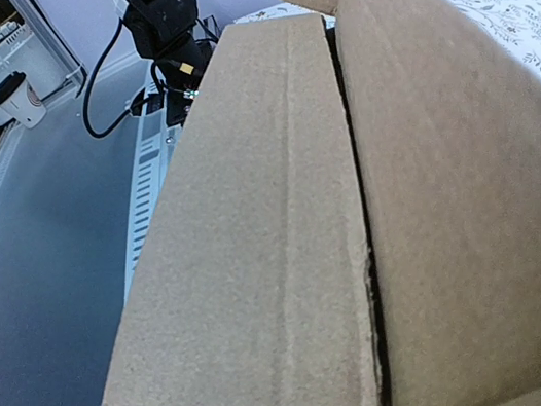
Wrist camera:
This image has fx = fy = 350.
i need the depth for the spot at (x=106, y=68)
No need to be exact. Roughly 617 millimetres from the viewpoint.
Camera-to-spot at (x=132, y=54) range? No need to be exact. The spot at (x=132, y=54) sits about 613 millimetres away.
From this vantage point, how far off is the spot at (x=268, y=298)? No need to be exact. The depth is 63 millimetres.
